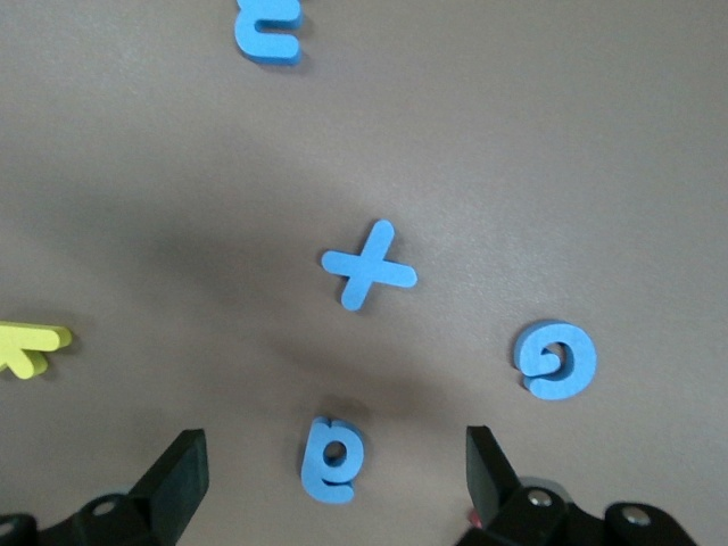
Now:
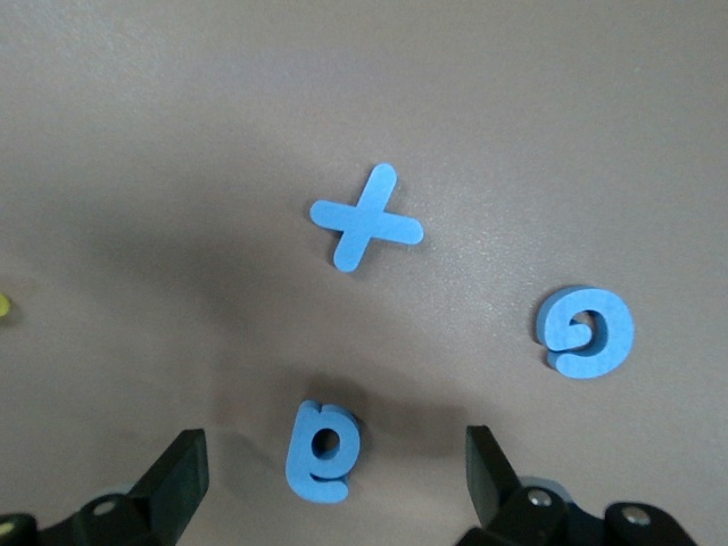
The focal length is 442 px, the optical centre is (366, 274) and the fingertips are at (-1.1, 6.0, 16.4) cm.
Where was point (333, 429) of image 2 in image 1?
[341, 441]
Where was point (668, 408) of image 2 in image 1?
[628, 424]
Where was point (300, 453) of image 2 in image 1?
[313, 461]
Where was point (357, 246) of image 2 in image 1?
[361, 288]
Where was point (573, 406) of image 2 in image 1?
[546, 422]
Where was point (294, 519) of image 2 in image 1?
[308, 516]
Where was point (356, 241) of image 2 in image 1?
[360, 285]
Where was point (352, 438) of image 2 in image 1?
[357, 449]
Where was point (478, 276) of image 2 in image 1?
[464, 312]
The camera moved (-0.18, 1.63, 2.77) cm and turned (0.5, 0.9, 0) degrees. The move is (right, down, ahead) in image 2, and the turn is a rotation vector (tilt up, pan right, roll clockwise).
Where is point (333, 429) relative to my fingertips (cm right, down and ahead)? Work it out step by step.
Same point in image 1: (341, 441)
Lens distortion: small
Corrected for the turn = (341, 441) rotated by (-0.5, -0.9, 0) degrees = (334, 446)
Shift in y = 446 − 429 = 17 px
Pixels from centre = 446 − 274 = 172 px
Depth = (focal length × move down − pixels from centre × move ahead) ÷ shift = (442 × 1.63 − 172 × 2.77) ÷ 17 = (720.46 − 476.44) ÷ 17 = 244.02 ÷ 17 = 14.4 cm
Right of the camera = (x − centre x) × depth ÷ focal length = (333 − 366) × 14.4 ÷ 442 = -1.1 cm
Down from the camera = (y − centre y) × depth ÷ focal length = (429 − 274) × 14.4 ÷ 442 = 5.0 cm
Offset = (right, down, depth) − fingertips = (-1.1, 5.0, 14.4) − (-1.1, 6.0, 16.4) = (0.0, -1.0, -2.0) cm
Between the fingers? maybe
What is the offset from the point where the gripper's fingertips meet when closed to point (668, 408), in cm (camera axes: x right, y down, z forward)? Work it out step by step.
Same point in image 1: (628, 424)
Lens distortion: small
Corrected for the turn = (628, 424) rotated by (-0.5, -0.9, 0) degrees = (619, 427)
Shift in x = 619 − 668 = -49 px
Pixels from centre = 619 − 366 = 253 px
Depth = (focal length × move right − pixels from centre × move ahead) ÷ shift = (442 × (-0.18) − 253 × 2.77) ÷ (-49) = (-79.56 − 700.81) ÷ (-49) = -780.37 ÷ (-49) = 15.9 cm
Right of the camera ≈ 11.0 cm
Down from the camera ≈ 4.9 cm
Offset = (right, down, depth) − fingertips = (11.0, 4.9, 15.9) − (-1.1, 6.0, 16.4) = (12.1, -1.1, -0.5) cm
Between the fingers? no
